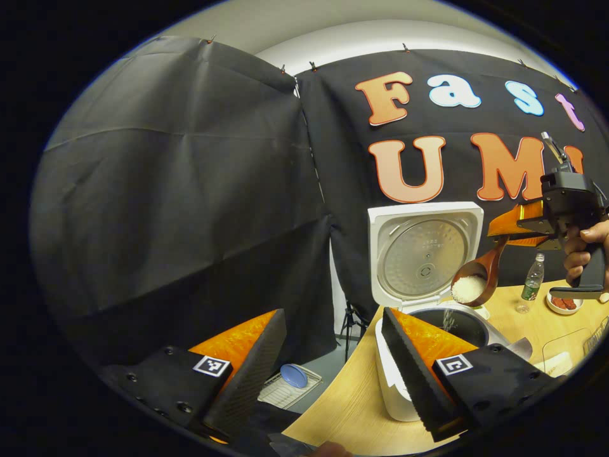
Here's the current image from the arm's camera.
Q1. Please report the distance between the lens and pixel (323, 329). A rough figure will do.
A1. Looks like 1.09 m.

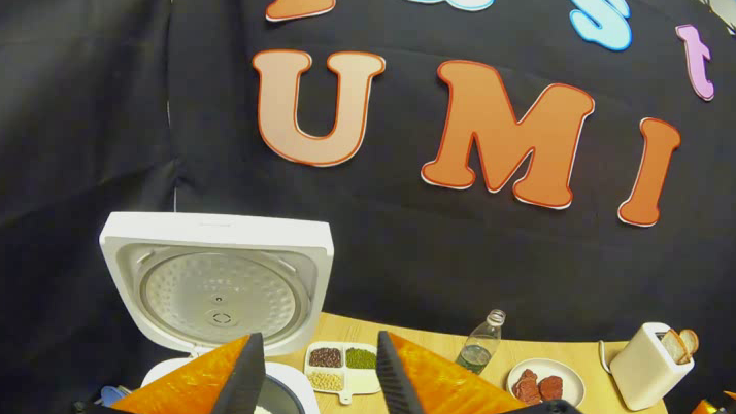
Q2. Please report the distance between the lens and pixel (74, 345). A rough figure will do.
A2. Looks like 0.52 m.

